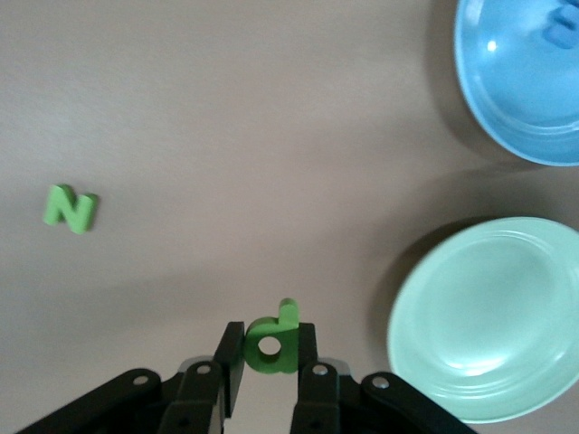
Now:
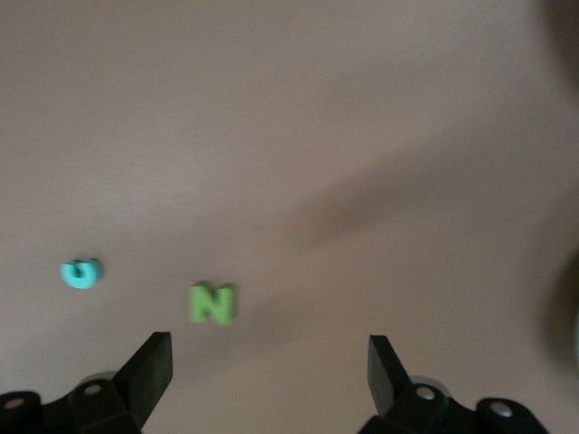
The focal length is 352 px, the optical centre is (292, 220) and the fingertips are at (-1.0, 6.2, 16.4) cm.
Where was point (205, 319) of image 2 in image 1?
[59, 223]
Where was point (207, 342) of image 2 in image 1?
[56, 248]
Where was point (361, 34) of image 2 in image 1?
out of view
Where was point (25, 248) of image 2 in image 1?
out of view
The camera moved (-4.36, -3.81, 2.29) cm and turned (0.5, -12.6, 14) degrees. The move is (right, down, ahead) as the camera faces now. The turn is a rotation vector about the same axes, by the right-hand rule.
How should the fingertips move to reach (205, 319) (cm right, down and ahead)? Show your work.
In image 1: (59, 223)
Lens distortion: small
Corrected for the turn = (59, 223) rotated by (-0.5, 12.6, -14) degrees = (164, 267)
Disparity in y = 267 − 319 = -52 px
Pixels from centre = 267 − 220 = 47 px
Depth = (focal length × move down − pixels from centre × move ahead) / disparity = (352 × (-3.81) − 47 × 2.29) / (-52) = (-1341.12 − 107.63) / (-52) = -1448.75 / (-52) = 27.9 cm
Right of the camera = (x − centre x) × depth / focal length = (205 − 292) × 27.9 / 352 = -6.9 cm
Down from the camera = (y − centre y) × depth / focal length = (319 − 220) × 27.9 / 352 = 7.8 cm
Offset = (right, down, depth) − fingertips = (-6.9, 7.8, 27.9) − (-1.0, 6.2, 16.4) = (-5.9, 1.6, 11.5) cm
Between the fingers? no
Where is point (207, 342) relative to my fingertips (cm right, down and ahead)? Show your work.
In image 1: (56, 248)
Lens distortion: small
Corrected for the turn = (56, 248) rotated by (-0.5, 12.6, -14) degrees = (166, 290)
Disparity in y = 290 − 342 = -52 px
Pixels from centre = 290 − 220 = 70 px
Depth = (focal length × move down − pixels from centre × move ahead) / disparity = (352 × (-3.81) − 70 × 2.29) / (-52) = (-1341.12 − 160.3) / (-52) = -1501.42 / (-52) = 28.9 cm
Right of the camera = (x − centre x) × depth / focal length = (207 − 292) × 28.9 / 352 = -7.0 cm
Down from the camera = (y − centre y) × depth / focal length = (342 − 220) × 28.9 / 352 = 10.0 cm
Offset = (right, down, depth) − fingertips = (-7.0, 10.0, 28.9) − (-1.0, 6.2, 16.4) = (-6.0, 3.8, 12.5) cm
Between the fingers? no
